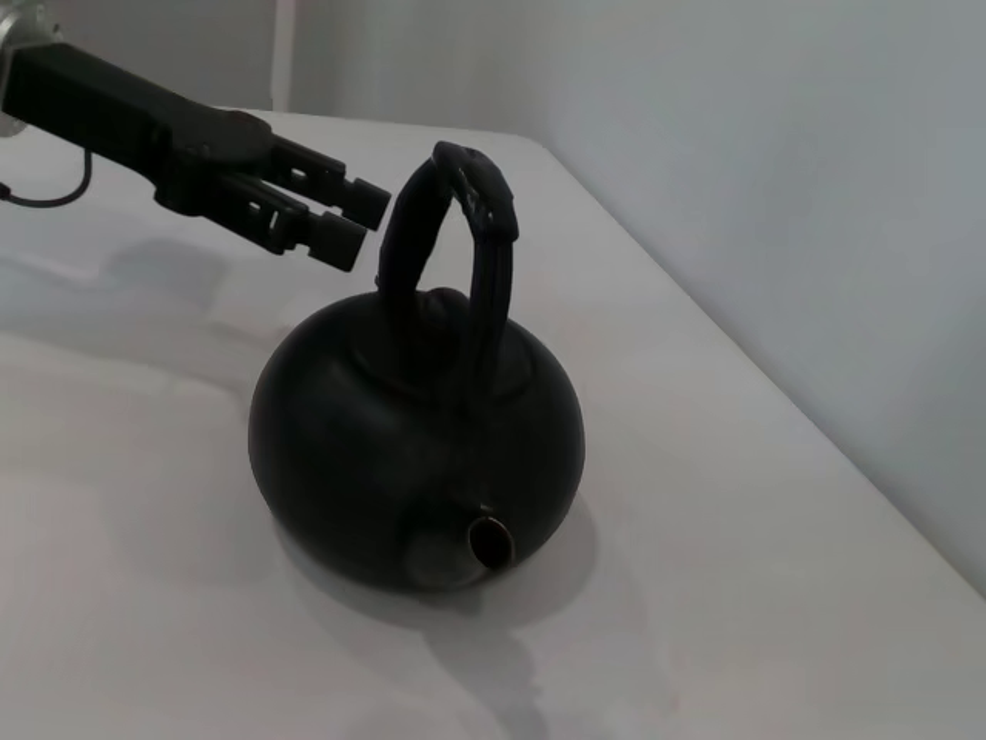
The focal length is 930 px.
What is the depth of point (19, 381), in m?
0.400
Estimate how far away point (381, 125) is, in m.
0.735
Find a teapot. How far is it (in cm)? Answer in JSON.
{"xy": [416, 447], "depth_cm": 30.8}
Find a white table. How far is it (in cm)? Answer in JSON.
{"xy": [738, 586], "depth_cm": 39.8}
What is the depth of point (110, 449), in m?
0.380
